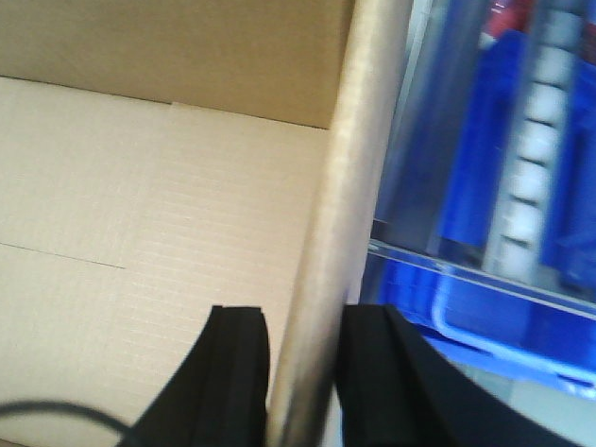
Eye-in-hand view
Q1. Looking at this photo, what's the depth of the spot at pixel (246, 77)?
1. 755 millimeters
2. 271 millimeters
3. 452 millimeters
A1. 2

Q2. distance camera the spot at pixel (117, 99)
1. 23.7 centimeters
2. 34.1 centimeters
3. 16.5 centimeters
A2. 2

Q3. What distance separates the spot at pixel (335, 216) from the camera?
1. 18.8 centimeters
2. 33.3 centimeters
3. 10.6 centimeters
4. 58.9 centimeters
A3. 3

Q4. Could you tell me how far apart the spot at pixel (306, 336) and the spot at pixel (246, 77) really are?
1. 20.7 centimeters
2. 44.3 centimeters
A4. 1

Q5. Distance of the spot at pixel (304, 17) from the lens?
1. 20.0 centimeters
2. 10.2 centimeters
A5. 1

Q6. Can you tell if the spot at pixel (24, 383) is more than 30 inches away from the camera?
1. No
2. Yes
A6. 1

